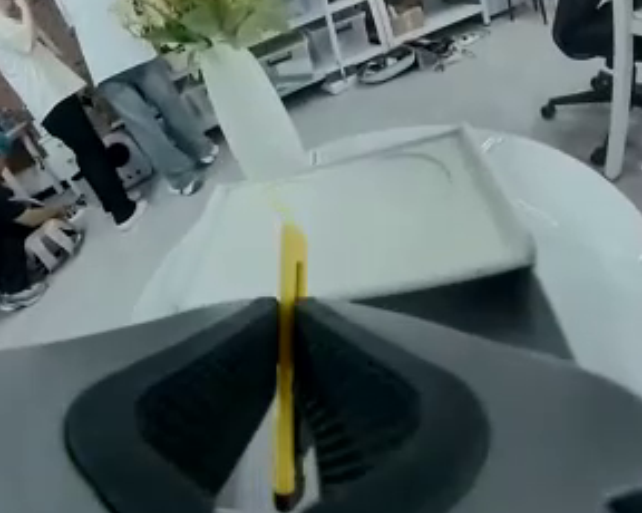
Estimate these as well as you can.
- how much deeper in the frame is the point at (591, 128) than the box lid near (377, 210)
Answer in cm. Leave out the unit.
= 93.4
- camera to the point at (174, 226) distance pls
Answer in cm. Leave out the unit.
= 171.1
- how far is the box lid near (377, 210) from the point at (333, 293) in real life
Answer in cm. Leave out the unit.
= 7.2
